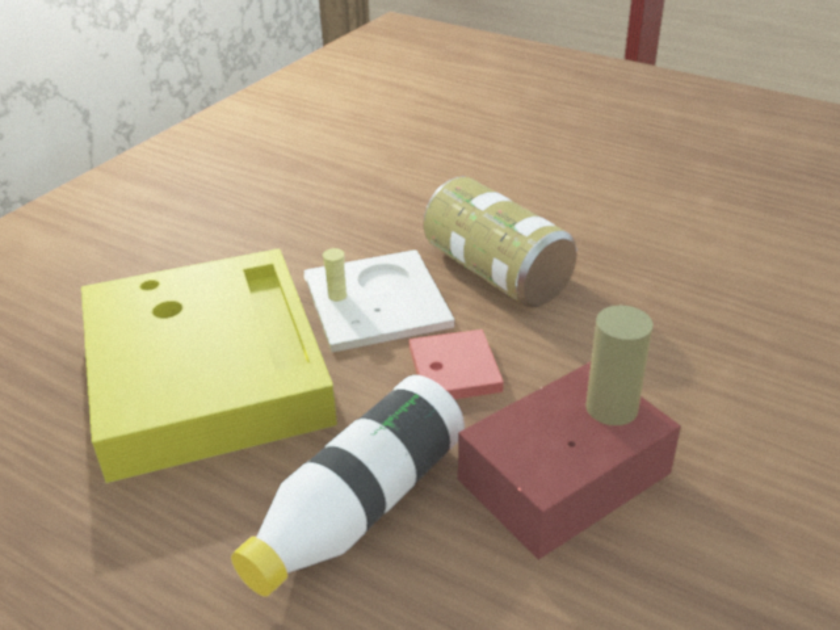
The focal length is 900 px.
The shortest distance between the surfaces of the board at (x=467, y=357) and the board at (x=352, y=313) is 15mm.
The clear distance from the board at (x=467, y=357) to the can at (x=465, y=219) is 39mm.
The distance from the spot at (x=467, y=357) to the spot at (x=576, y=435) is 134mm.
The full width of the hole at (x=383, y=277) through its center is 43mm.
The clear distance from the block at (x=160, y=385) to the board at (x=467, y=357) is 63mm.
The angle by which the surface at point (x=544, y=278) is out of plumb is 0°.
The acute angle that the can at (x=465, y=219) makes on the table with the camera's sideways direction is 51°.
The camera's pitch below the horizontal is 37°.
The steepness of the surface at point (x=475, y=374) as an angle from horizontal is 0°.
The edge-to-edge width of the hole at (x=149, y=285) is 15mm.
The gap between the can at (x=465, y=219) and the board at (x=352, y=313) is 13mm.
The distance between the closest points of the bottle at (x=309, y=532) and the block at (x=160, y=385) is 34mm.
